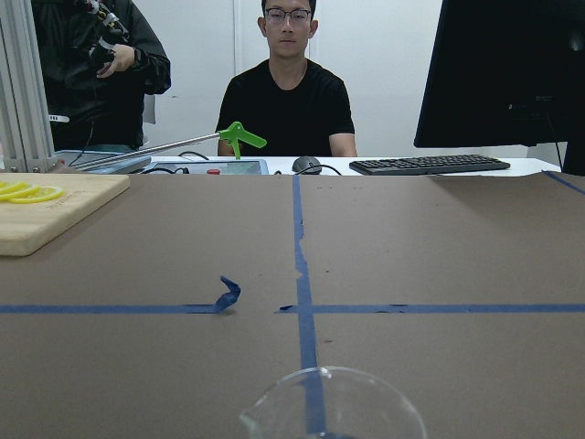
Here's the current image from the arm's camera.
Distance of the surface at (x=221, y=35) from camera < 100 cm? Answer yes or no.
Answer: No.
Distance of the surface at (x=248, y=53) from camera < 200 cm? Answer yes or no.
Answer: No.
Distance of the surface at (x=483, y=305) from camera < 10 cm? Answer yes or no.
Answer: No.
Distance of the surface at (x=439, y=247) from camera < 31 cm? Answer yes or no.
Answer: No.
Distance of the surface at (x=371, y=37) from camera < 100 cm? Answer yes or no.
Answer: No.
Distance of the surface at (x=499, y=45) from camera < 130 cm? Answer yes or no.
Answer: Yes.
